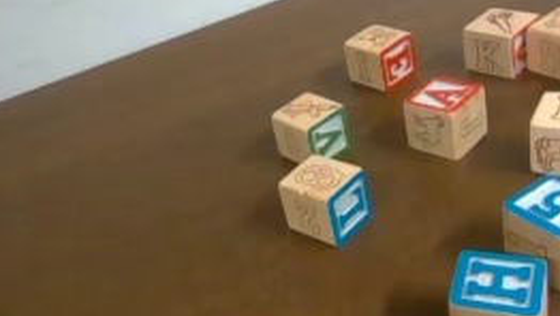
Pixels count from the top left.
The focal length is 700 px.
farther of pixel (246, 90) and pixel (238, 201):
Pixel (246, 90).
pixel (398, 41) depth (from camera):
0.46m.
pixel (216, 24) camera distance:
0.62m.
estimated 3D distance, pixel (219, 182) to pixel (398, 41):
0.14m.
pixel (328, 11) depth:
0.60m.
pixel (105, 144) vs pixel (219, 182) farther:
Pixel (105, 144).
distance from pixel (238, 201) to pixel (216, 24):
0.26m.
